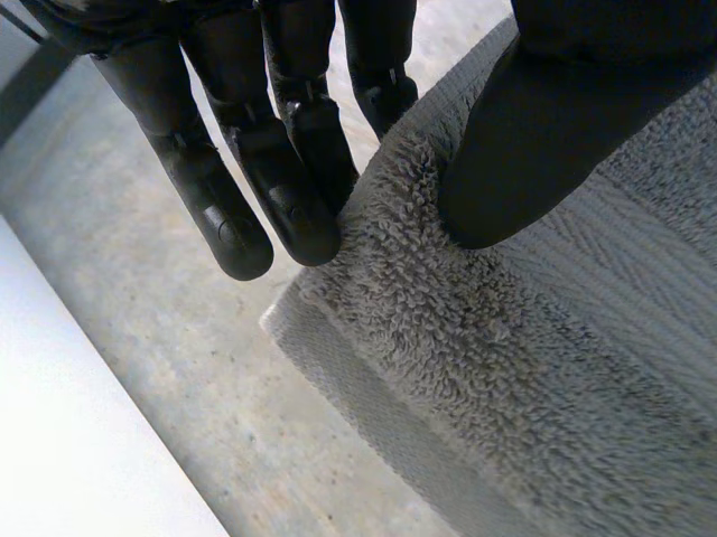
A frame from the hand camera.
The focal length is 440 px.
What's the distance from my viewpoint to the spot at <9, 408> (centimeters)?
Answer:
51
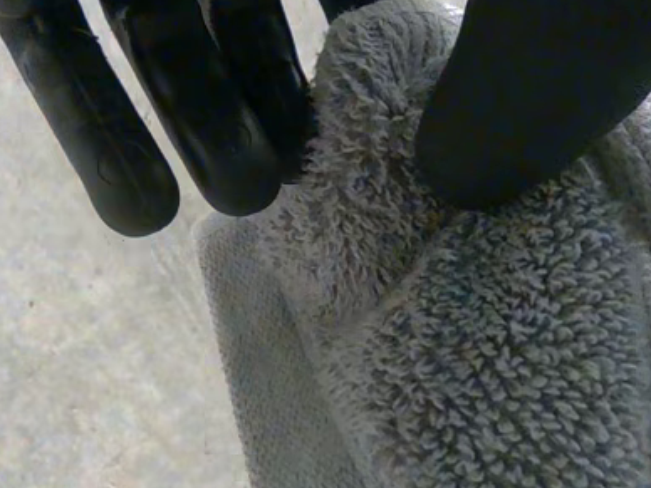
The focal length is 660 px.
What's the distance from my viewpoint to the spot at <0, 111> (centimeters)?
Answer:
63
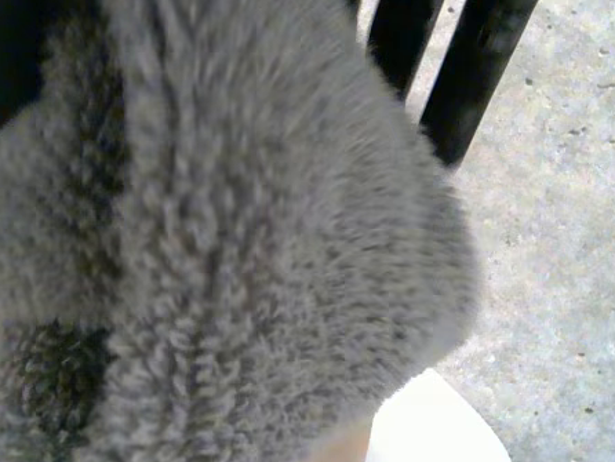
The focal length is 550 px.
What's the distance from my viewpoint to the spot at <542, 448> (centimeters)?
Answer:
48
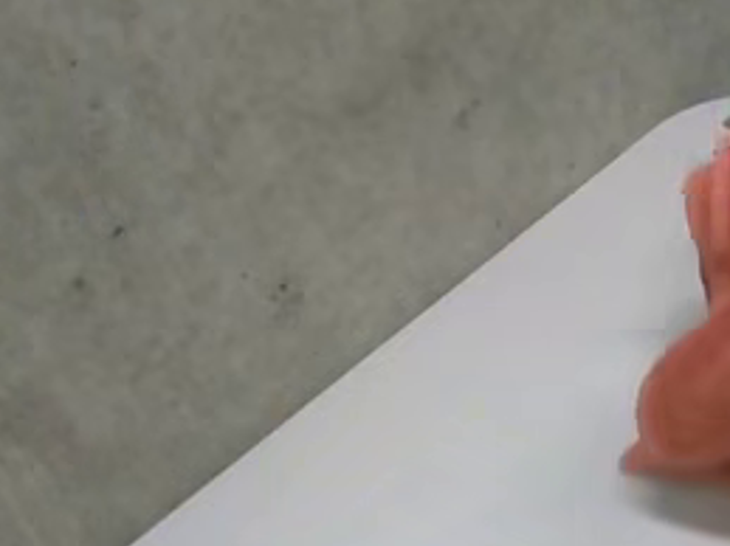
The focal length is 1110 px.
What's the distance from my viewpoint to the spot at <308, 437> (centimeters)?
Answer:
73
